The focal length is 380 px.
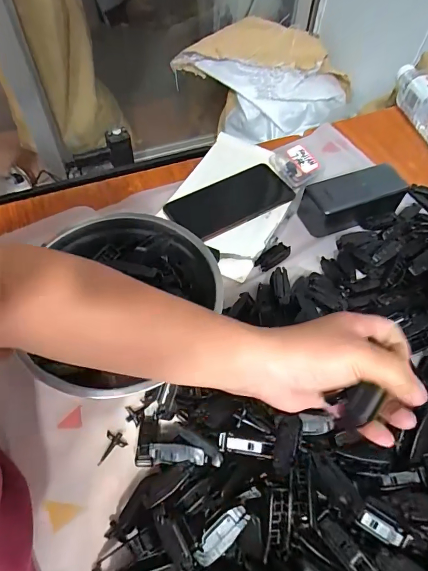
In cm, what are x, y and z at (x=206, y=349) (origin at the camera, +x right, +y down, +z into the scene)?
(-0.5, 4.3, 25.8)

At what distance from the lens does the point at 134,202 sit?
50.5 centimetres

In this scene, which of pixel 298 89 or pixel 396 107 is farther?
pixel 298 89

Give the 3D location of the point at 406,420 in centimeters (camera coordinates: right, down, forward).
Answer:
(12.9, 9.1, 25.7)

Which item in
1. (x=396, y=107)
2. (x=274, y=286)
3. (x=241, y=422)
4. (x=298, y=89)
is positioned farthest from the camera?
(x=298, y=89)

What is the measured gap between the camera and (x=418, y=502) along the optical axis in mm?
295

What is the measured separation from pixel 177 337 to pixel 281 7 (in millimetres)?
1258

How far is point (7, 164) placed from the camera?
1521mm

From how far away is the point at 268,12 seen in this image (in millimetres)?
1186

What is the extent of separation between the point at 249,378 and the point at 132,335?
0.280 feet

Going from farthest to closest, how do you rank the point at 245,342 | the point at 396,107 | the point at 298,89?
the point at 298,89 → the point at 396,107 → the point at 245,342

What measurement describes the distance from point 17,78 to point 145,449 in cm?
125.4

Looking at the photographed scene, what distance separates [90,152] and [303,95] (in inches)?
24.89

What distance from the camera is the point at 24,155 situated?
1449 millimetres

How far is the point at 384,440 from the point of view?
0.859 ft

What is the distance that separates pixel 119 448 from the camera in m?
0.352

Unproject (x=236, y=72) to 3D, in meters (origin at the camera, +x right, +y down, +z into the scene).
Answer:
(0.060, -0.581, 1.041)

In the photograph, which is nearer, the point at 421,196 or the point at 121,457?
the point at 121,457

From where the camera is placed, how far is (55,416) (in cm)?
35.8

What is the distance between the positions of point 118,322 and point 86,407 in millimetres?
144

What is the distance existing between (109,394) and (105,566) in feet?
0.438

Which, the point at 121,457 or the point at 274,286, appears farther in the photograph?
the point at 274,286

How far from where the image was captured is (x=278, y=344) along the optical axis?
0.254 metres
